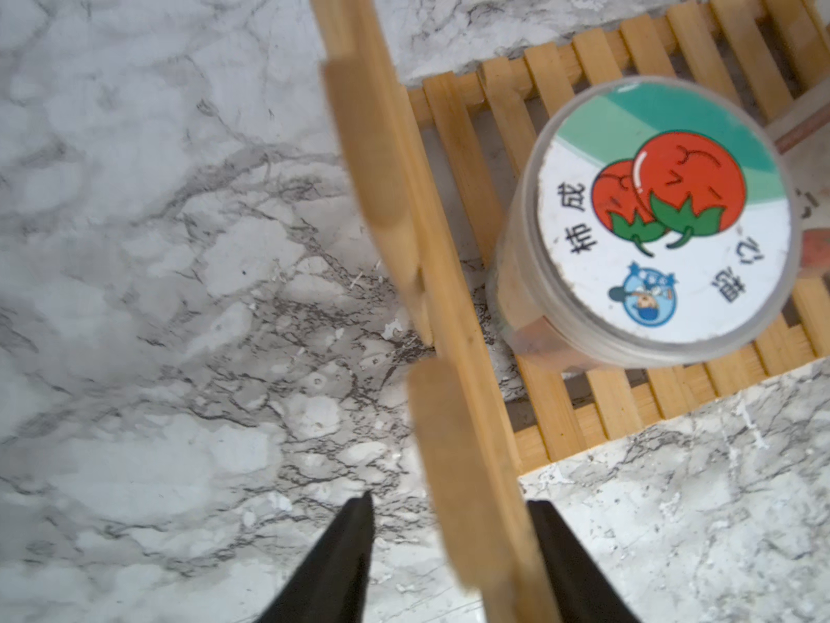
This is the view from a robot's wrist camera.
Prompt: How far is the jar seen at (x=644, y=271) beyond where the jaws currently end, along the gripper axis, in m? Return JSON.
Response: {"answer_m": 0.030}

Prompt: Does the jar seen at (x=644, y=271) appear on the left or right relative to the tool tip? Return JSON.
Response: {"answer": "right"}

